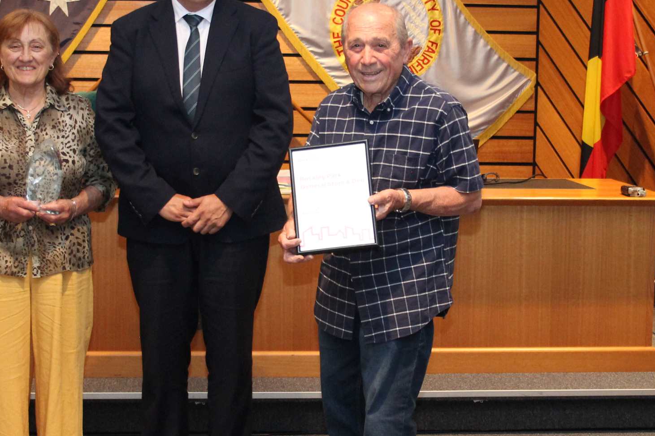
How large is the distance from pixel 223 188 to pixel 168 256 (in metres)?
0.28

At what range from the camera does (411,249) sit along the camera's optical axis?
288 centimetres

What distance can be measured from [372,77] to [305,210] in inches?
14.7

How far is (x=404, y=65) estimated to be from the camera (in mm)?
2923

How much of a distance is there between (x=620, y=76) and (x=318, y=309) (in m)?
3.86

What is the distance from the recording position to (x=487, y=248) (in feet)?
14.7

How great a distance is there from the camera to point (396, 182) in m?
2.87

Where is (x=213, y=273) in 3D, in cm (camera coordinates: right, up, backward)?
(-33, -16, -333)

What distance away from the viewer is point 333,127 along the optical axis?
2.97 metres

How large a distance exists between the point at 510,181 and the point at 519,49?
209 centimetres

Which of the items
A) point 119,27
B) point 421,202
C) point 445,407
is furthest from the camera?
point 445,407

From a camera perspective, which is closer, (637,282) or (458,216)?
(458,216)

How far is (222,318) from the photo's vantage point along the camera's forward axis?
3.35 m

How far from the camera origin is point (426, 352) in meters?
2.92

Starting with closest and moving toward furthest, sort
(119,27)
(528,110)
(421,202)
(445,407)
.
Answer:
1. (421,202)
2. (119,27)
3. (445,407)
4. (528,110)

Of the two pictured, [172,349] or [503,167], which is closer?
[172,349]

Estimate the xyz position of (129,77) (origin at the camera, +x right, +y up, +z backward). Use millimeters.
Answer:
(-576, 410, -3296)

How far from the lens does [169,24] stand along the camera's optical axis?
3.32 m

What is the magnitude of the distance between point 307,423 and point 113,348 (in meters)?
0.81

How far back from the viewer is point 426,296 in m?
2.86

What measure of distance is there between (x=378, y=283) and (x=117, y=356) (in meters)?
1.80

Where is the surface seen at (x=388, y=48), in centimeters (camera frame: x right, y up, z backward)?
(15, 42, -280)
